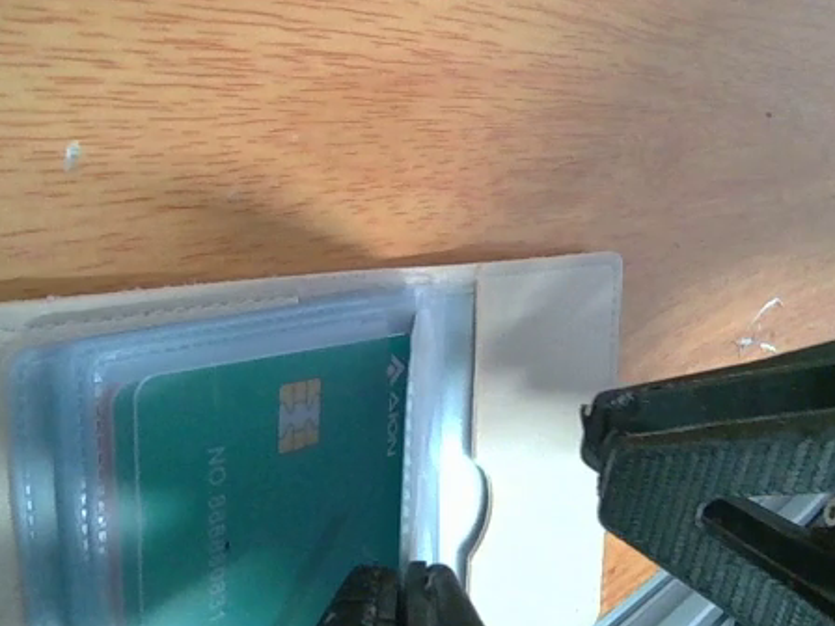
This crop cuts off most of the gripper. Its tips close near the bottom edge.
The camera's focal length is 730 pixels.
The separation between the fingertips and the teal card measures 3 cm.
